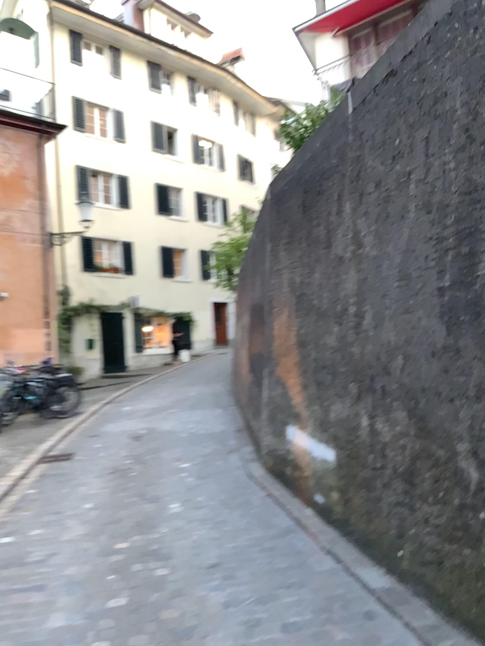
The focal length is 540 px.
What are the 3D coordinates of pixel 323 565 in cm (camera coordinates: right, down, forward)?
(47, 144, 314)

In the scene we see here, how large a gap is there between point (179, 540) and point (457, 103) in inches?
120

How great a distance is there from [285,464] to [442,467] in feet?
7.01

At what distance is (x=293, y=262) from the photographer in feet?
14.6

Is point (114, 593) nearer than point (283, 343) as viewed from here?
Yes

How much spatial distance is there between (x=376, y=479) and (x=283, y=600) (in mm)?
797

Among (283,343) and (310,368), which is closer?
(310,368)

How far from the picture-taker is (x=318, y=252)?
3965mm

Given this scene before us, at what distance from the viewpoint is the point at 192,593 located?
113 inches

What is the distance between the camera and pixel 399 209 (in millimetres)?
2930

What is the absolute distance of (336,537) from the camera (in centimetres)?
340

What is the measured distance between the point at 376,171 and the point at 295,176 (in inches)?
58.0

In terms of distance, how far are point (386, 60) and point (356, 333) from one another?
62.9 inches

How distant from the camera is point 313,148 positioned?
4227 millimetres

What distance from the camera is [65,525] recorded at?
13.0ft

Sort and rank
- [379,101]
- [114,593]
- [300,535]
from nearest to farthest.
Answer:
[114,593] → [379,101] → [300,535]

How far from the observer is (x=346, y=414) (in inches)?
135

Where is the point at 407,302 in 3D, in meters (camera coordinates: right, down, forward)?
(0.86, -0.07, 2.82)

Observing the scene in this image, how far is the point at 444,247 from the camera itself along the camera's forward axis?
101 inches

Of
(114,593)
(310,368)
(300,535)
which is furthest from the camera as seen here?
(310,368)

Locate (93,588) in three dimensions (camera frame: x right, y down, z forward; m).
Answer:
(-0.81, 1.49, 2.97)

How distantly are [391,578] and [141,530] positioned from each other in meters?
1.79

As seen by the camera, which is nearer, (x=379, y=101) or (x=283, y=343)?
(x=379, y=101)
